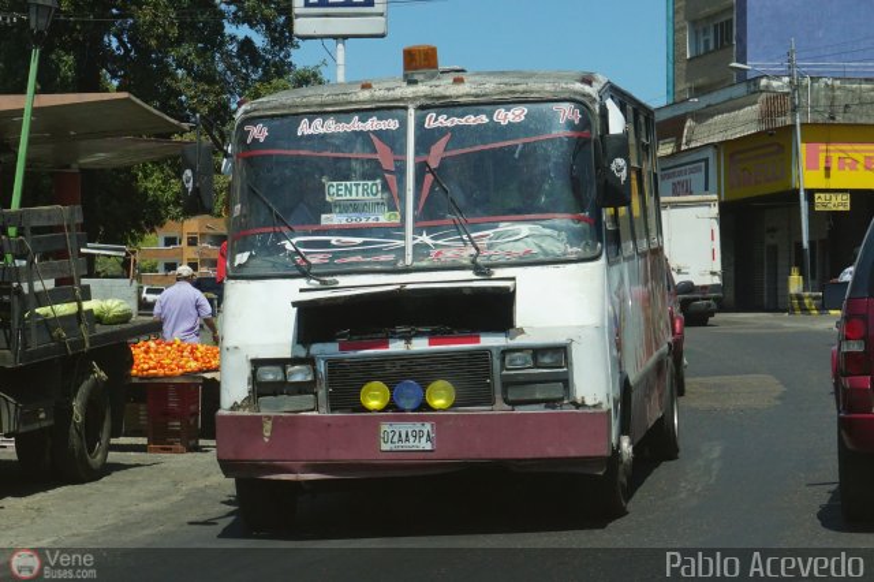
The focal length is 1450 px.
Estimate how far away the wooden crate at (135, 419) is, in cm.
1441.4
